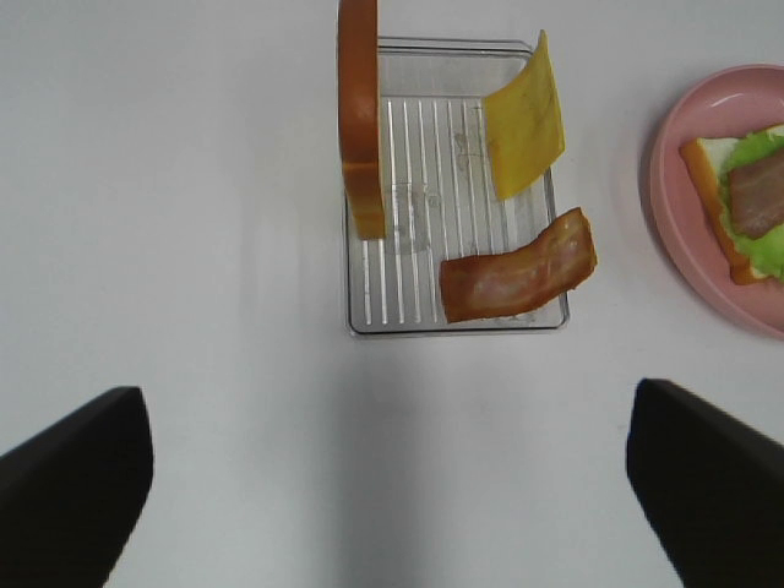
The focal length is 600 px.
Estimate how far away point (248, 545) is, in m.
0.35
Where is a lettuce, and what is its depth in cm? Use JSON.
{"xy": [766, 250], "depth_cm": 41.5}
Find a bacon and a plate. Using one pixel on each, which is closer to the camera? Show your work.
Bacon: pixel (505, 284), depth ~ 40.5 cm
Plate: pixel (739, 101), depth ~ 46.6 cm
Compare the depths: 40.5 < 46.6
Closer: bacon
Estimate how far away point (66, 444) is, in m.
0.09
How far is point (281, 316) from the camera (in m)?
0.39
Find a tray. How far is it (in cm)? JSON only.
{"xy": [445, 211], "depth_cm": 42.1}
